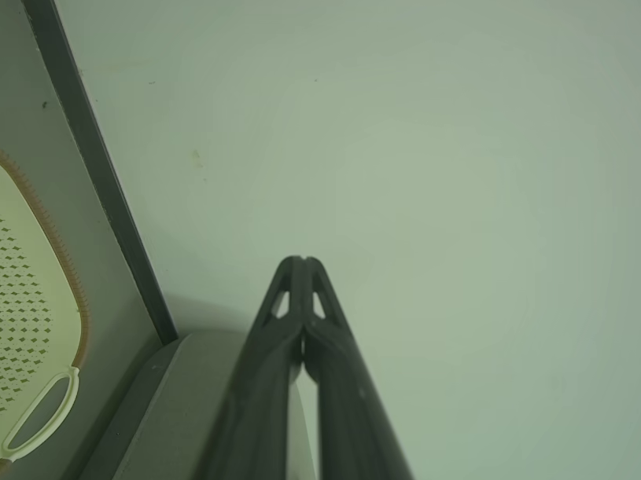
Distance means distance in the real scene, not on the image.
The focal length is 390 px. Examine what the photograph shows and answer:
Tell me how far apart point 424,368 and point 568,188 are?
432 millimetres

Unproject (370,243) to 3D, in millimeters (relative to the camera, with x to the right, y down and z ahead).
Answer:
(87, 6, 669)

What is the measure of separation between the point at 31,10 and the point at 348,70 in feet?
1.504

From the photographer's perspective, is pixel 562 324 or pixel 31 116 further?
pixel 562 324

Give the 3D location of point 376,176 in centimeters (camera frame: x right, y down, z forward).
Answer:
(8.9, -10.1, 61.3)

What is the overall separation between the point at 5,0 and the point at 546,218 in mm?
878

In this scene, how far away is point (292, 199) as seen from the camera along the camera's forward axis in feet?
2.086

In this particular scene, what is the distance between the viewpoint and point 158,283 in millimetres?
730

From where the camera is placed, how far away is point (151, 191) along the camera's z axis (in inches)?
25.05

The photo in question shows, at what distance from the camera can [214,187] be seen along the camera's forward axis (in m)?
0.631

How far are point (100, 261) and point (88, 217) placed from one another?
0.082m

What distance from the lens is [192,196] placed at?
0.638m

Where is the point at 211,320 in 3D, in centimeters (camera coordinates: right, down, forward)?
(-22.4, 16.7, 76.9)

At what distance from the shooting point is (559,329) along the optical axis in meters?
0.722

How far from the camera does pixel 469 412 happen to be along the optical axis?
0.853 m

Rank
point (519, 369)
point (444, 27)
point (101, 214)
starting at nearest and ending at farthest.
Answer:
point (444, 27), point (101, 214), point (519, 369)

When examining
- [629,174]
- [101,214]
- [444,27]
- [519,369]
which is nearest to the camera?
[444,27]

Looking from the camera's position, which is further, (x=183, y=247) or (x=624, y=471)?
(x=624, y=471)

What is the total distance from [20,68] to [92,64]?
0.105 m

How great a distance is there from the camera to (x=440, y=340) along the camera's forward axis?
75.6cm

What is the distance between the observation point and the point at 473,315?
2.376 feet

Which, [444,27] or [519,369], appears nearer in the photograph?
[444,27]

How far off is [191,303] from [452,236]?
20.11 inches
